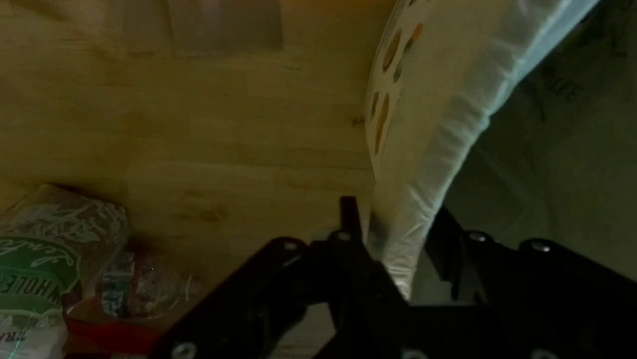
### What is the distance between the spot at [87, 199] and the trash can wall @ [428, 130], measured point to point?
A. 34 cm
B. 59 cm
A

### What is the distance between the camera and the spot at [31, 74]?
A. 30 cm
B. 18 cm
A

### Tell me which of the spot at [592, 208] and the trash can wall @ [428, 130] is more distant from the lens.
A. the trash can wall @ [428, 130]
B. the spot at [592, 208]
B

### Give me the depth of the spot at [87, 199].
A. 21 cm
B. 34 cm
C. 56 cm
B

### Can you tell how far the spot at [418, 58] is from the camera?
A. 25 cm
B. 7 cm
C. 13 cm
C

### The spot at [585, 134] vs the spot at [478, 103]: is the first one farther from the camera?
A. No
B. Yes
B

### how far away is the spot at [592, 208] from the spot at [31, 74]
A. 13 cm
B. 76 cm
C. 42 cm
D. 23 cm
C

